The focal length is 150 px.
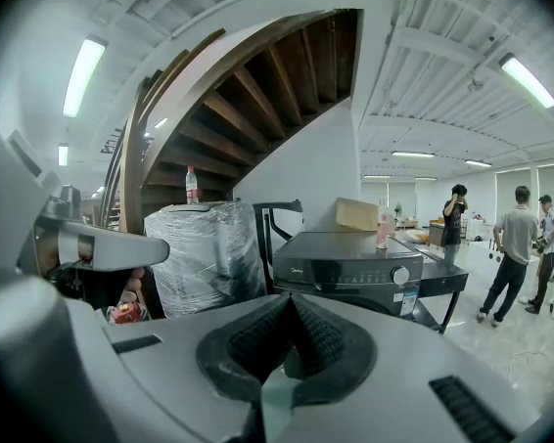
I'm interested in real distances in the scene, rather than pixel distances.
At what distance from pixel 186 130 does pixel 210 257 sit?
948 mm

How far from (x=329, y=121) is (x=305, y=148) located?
49.1 centimetres

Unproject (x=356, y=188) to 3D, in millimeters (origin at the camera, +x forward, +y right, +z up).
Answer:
(1715, 1019, 433)

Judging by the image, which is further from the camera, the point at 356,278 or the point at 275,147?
the point at 275,147

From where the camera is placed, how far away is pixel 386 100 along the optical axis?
1472mm

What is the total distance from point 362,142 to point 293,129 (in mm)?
2368

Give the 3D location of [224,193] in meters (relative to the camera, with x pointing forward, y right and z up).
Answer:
(2.170, -0.792, 0.425)

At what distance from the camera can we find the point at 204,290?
2.330 ft

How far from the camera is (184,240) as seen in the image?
71.4 cm

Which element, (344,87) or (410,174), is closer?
(344,87)

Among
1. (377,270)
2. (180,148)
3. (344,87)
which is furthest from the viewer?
(344,87)

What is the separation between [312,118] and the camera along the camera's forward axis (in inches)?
65.19

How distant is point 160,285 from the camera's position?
2.620 feet

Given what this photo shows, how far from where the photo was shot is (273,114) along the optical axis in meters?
1.35

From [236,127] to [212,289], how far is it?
1278 mm

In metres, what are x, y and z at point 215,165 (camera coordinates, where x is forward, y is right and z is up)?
(1.581, -0.702, 0.630)

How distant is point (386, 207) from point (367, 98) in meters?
1.78

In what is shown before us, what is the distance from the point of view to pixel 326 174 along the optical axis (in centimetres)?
177.2

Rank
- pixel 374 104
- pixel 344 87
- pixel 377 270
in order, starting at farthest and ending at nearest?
1. pixel 374 104
2. pixel 344 87
3. pixel 377 270

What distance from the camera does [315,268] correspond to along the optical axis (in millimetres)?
514

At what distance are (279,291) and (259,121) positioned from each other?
1.55 meters

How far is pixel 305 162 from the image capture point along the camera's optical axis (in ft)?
5.94

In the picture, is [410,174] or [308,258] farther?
[410,174]
